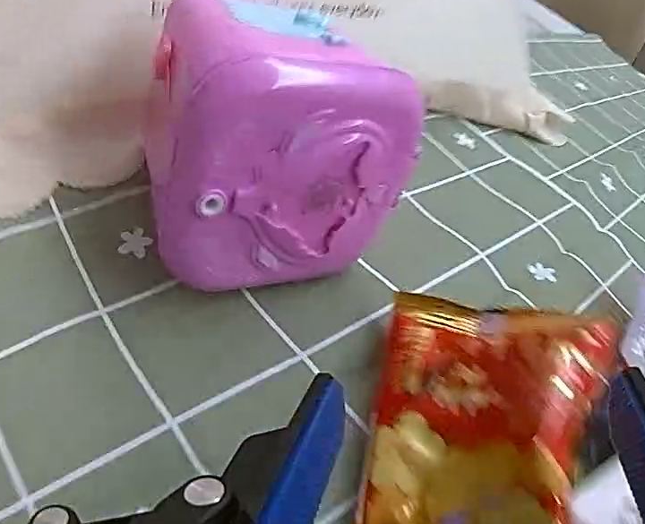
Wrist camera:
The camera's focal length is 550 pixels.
What depth would a depth sensor at the camera report for the spot at pixel x=313, y=176? Use centimetres. Just the number.
16.2

Estimate how far from the lens the pink toy box at x=274, y=155 is. Use centimetres. Just the number.
15.1

